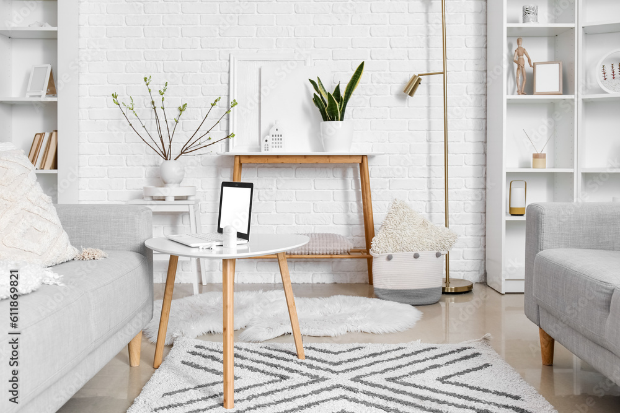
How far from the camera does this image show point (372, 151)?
331 centimetres

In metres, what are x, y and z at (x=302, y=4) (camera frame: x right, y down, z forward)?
(-0.05, -1.34, 3.27)

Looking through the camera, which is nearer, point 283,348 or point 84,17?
point 283,348

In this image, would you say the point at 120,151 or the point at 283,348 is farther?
the point at 120,151

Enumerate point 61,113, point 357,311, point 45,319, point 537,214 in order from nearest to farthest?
1. point 45,319
2. point 537,214
3. point 357,311
4. point 61,113

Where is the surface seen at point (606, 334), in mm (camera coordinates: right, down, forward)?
(785, 340, 1309)

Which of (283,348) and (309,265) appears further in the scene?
(309,265)

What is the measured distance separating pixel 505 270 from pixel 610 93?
1210mm

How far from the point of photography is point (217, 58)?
3299 mm

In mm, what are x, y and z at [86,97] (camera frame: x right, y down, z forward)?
(-1497, -731, 3305)

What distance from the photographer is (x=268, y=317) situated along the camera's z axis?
236 cm

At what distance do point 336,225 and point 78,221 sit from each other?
185 cm

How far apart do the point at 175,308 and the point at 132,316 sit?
900mm

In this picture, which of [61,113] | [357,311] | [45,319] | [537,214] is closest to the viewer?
[45,319]

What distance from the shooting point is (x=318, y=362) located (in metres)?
1.83

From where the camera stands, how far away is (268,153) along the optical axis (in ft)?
9.83

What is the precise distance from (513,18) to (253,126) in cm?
184

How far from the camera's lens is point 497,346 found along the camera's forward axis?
2047 millimetres

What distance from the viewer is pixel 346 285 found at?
328 cm

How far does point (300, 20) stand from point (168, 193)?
144 centimetres

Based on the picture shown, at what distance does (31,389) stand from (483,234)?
290cm

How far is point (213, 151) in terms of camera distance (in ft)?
10.9

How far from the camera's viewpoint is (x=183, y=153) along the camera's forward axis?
325cm
